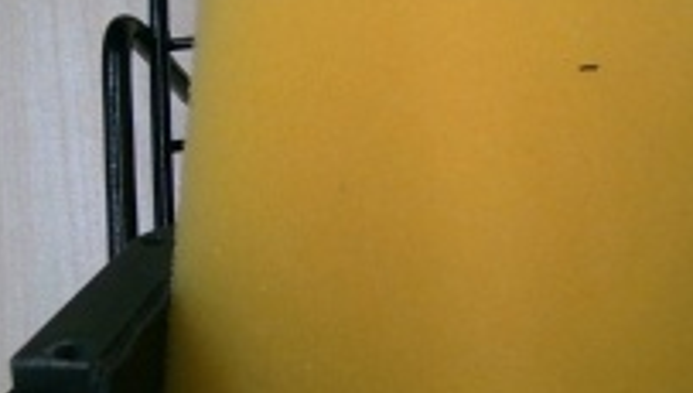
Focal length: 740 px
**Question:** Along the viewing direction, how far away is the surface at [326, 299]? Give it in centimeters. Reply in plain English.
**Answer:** Measured from the camera, the surface at [326, 299] is 7.3 cm away.

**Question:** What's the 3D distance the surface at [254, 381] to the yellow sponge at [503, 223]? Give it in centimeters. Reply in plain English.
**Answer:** In the real scene, the surface at [254, 381] and the yellow sponge at [503, 223] are separated by 2.9 cm, point to point.

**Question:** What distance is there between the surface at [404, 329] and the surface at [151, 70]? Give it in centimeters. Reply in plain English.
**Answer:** The surface at [404, 329] and the surface at [151, 70] sit about 6.3 cm from each other.

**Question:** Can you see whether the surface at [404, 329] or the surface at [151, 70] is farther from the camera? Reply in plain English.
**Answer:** Between the surface at [404, 329] and the surface at [151, 70], the object deeper in the scene is the surface at [151, 70].

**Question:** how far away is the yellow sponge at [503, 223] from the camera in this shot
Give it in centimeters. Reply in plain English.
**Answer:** The yellow sponge at [503, 223] appears at a camera distance of 7.5 cm.

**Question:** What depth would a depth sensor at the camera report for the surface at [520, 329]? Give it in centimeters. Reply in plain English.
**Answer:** From the lens, the surface at [520, 329] is about 7.5 cm away.

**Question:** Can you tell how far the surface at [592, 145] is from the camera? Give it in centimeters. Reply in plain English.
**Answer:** The surface at [592, 145] appears at a camera distance of 7.4 cm.

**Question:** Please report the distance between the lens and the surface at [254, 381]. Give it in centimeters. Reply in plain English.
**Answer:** In camera coordinates, the surface at [254, 381] has a depth of 7.3 cm.

